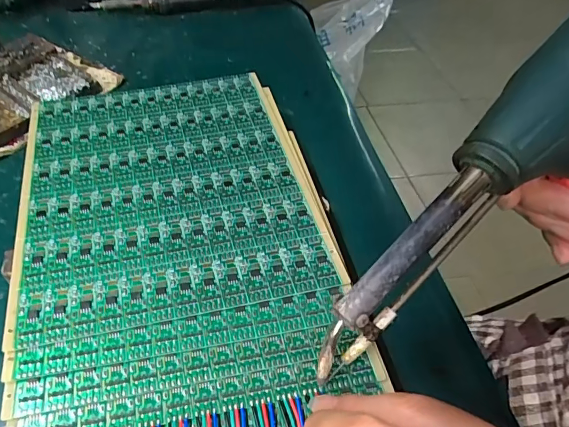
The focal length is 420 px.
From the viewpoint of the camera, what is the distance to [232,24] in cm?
49.7

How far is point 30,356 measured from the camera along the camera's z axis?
172mm

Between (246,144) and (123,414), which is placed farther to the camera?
(246,144)

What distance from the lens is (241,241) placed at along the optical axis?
0.224 meters

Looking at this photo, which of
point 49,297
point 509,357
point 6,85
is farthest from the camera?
point 6,85

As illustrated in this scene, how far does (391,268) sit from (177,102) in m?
0.204

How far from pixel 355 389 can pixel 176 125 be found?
0.658 feet

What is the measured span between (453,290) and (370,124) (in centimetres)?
73.2

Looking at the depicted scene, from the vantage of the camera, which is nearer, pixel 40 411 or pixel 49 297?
pixel 40 411

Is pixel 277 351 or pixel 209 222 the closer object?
pixel 277 351

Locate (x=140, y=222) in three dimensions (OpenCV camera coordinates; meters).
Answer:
(-0.081, 0.005, 0.228)

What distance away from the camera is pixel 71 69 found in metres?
0.385

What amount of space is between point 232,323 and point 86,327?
67 mm

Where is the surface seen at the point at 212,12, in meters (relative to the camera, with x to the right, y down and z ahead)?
(-0.086, -0.234, 0.499)

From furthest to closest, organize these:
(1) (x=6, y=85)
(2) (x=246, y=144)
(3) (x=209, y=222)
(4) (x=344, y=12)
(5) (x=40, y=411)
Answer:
(4) (x=344, y=12), (1) (x=6, y=85), (2) (x=246, y=144), (3) (x=209, y=222), (5) (x=40, y=411)

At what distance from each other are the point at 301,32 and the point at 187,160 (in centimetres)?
32.5

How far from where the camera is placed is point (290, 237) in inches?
9.05

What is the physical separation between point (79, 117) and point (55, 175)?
58mm

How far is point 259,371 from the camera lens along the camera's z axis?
0.609 ft

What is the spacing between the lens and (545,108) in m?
0.178

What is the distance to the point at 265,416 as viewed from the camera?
0.177 metres

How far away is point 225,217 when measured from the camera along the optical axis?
235 millimetres

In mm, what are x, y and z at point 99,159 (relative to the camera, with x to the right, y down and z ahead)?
(-118, -34, 257)
